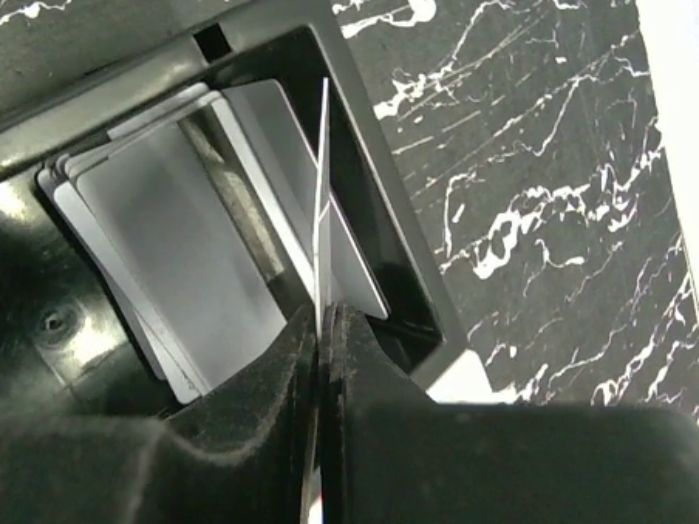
distance camera the surface at column 39, row 377
Use millimetres.
190 mm.
How far back from the lens is the surface at column 65, row 509? Use millimetres.
31 mm.
Can you estimate how far the surface at column 498, row 339 is from the surface at column 650, row 207? Use millimetres.
169 mm.
Is it the case that the surface at column 523, row 190 lies farther from the camera than the surface at column 308, row 330? Reply YES or NO.
YES.
Camera-to-surface at column 650, row 207 range? Use millimetres.
410 mm.
Calculate the distance from the surface at column 523, row 190 to the surface at column 690, row 263. Use millimetres.
216 mm.
Could you estimate how far the surface at column 498, row 339 is from the camera? Use millimetres.
329 mm.
Please report the distance between the lens and the surface at column 690, row 263. Use millimetres.
458 mm.
